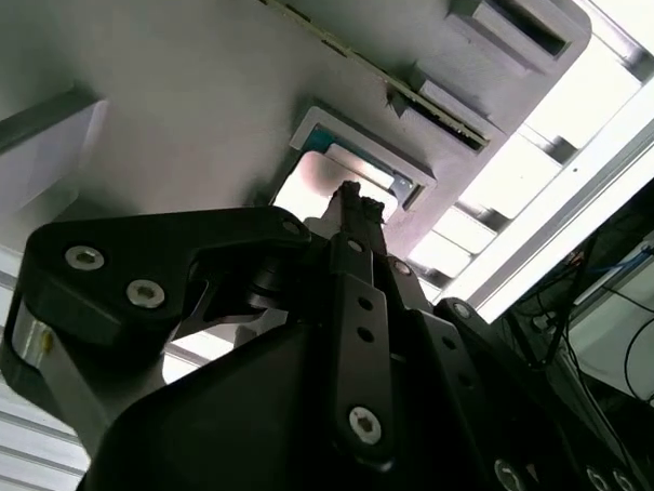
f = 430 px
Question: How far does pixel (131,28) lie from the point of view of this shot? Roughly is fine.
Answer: 6 in

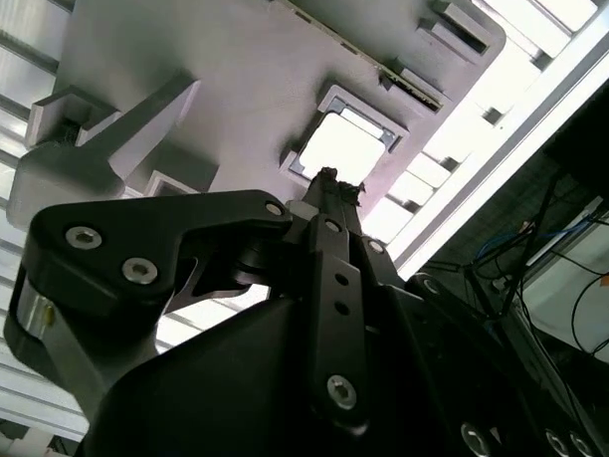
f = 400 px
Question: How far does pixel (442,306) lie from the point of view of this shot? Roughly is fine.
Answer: 4 in

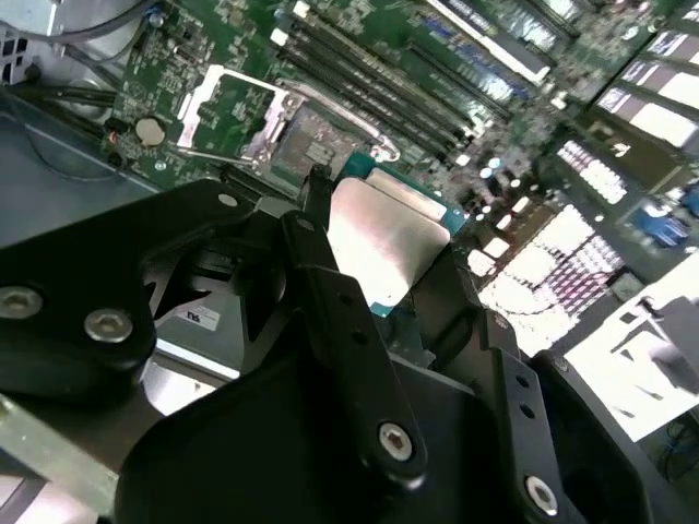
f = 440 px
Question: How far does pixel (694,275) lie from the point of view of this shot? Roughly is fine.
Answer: 8 in

